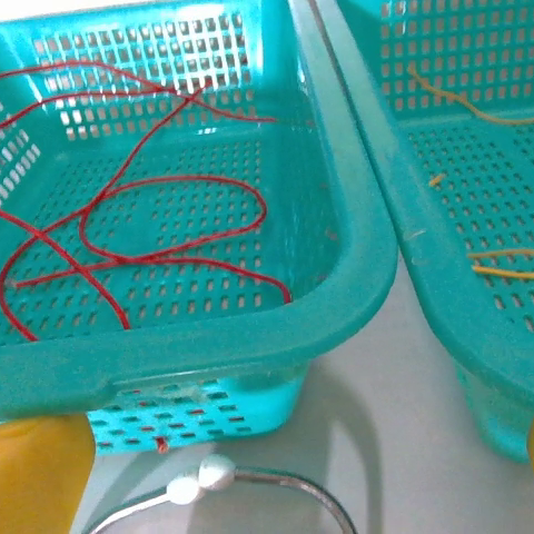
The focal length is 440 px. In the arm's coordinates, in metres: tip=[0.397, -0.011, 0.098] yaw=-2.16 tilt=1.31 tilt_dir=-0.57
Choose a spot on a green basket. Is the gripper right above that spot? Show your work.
Green basket: pixel (210, 362)
Where the gripper would land: (309, 429)
Gap right in the picture ≈ -0.016 m
Gap up in the picture ≈ 0.000 m
Picture right, in the arm's axes = (cos(yaw), sin(yaw)) = (cos(-2.16), sin(-2.16)) = (-0.556, -0.831)
Picture up, in the arm's axes = (-sin(yaw), cos(yaw)) = (0.831, -0.556)
Move = gap right × picture right + gap up × picture up = -0.016 × (-0.556, -0.831) + 0.000 × (0.831, -0.556) = (0.009, 0.013) m
New position = tip + move = (0.397, -0.011) + (0.009, 0.013) = (0.406, 0.002) m
Length of the move = √(0.009² + 0.013²) = 0.016 m
Lined up (within 0.02 m)? 0.016 < 0.02, so yes
